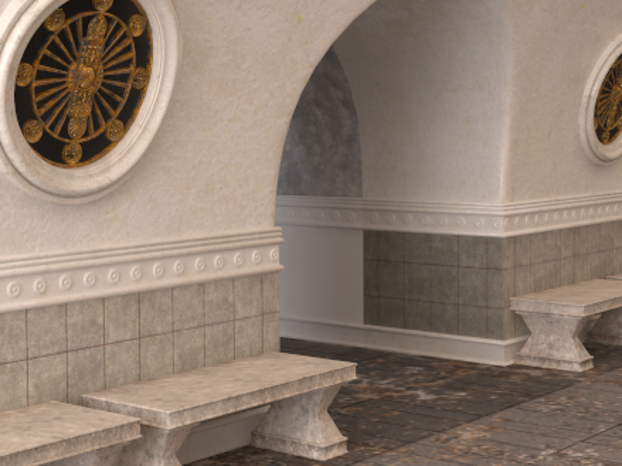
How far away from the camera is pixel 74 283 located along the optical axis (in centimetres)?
616

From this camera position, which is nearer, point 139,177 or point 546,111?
point 139,177

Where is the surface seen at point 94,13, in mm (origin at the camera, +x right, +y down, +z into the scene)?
(-1014, -1027, 5800)

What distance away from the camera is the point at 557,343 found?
952 centimetres

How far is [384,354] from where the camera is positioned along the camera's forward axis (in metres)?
10.1

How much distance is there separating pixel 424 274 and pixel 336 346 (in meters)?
1.02

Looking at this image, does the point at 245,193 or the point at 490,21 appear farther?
the point at 490,21

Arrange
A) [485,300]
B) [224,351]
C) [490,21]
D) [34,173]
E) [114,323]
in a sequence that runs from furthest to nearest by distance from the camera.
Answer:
[485,300] → [490,21] → [224,351] → [114,323] → [34,173]

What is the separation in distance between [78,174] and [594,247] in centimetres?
594

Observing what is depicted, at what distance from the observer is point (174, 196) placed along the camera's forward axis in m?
6.68

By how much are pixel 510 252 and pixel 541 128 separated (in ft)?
3.34

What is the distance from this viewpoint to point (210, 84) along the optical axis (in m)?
6.68

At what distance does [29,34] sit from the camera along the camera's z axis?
551 cm

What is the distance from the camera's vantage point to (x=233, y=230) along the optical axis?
7.09 metres

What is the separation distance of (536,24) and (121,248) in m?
4.09

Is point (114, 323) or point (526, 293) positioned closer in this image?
point (114, 323)

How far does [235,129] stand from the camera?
6.96 meters

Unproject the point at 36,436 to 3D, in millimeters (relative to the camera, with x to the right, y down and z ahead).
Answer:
(-1180, 875, 5373)

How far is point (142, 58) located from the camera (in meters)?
6.38

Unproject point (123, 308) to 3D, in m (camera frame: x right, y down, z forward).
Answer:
(-0.96, 0.39, 6.44)

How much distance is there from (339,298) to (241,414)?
3421 millimetres

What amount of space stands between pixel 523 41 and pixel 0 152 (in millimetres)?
4673

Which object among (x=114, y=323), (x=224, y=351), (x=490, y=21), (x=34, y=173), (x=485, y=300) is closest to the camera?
(x=34, y=173)
